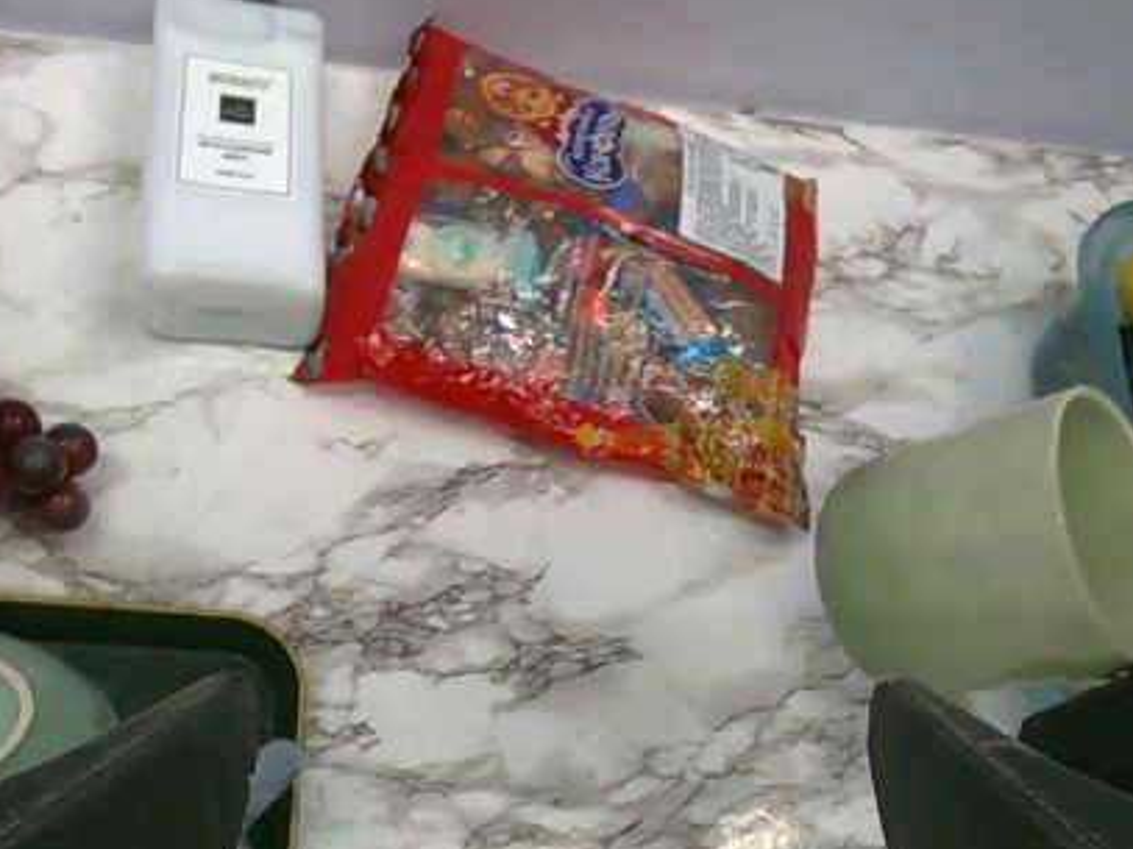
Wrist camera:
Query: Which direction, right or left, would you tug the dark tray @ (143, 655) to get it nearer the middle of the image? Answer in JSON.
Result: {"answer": "right"}
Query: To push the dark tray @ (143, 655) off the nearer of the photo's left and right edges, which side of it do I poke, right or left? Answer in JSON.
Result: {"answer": "right"}
